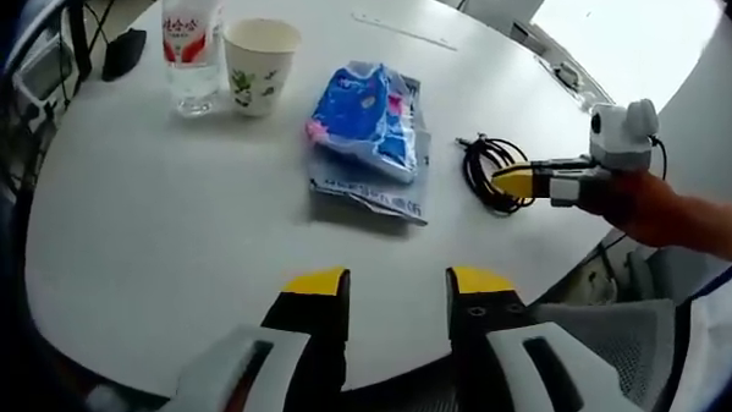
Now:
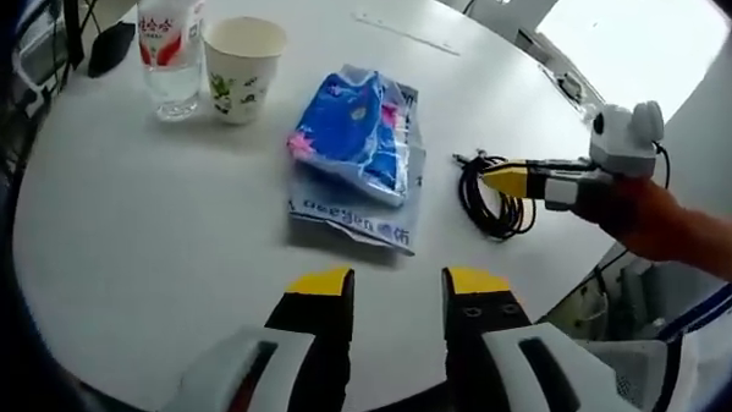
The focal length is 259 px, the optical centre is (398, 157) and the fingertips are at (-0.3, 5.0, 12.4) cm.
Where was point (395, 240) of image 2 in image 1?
[408, 211]
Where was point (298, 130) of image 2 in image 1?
[314, 118]
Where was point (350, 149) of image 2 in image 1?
[362, 133]
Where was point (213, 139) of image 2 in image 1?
[233, 131]
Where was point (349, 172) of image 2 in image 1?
[364, 151]
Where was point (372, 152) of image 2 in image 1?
[382, 134]
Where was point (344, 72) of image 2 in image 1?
[351, 67]
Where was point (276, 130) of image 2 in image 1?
[291, 121]
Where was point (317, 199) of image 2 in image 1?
[336, 178]
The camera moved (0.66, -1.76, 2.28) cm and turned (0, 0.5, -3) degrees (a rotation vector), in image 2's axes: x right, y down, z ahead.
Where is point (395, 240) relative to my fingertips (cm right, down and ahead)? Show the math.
Match in image 1: (408, 211)
Lens distortion: small
Corrected for the turn = (408, 211) rotated by (0, -0.5, 3) degrees = (403, 211)
Parallax in y = 211 - 240 = -29 px
Pixels from centre = 211 - 157 = 54 px
Depth = (focal length * move down - pixels from centre * move ahead) / parallax = (259 * (-1.76) - 54 * 2.28) / (-29) = (-455.84 - 123.12) / (-29) = -578.96 / (-29) = 20.0 cm
Right of the camera: about -0.3 cm
Down from the camera: about 6.6 cm
From the fingertips = (right, down, depth) - fingertips = (-0.3, 6.6, 20.0) - (-0.3, 5.0, 12.4) = (0.0, 1.6, 7.6) cm
Between the fingers? no
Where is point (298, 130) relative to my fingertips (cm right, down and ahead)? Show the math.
Match in image 1: (314, 118)
Lens distortion: small
Corrected for the turn = (314, 118) rotated by (0, -0.5, 3) degrees = (314, 113)
Parallax in y = 113 - 130 = -17 px
Pixels from centre = 113 - 157 = -44 px
Depth = (focal length * move down - pixels from centre * move ahead) / parallax = (259 * (-1.76) - (-44) * 2.28) / (-17) = (-455.84 - (-100.32)) / (-17) = -355.52 / (-17) = 20.9 cm
Right of the camera: about -8.6 cm
Down from the camera: about -2.3 cm
From the fingertips = (right, down, depth) - fingertips = (-8.6, -2.3, 20.9) - (-0.3, 5.0, 12.4) = (-8.3, -7.3, 8.5) cm
Between the fingers? no
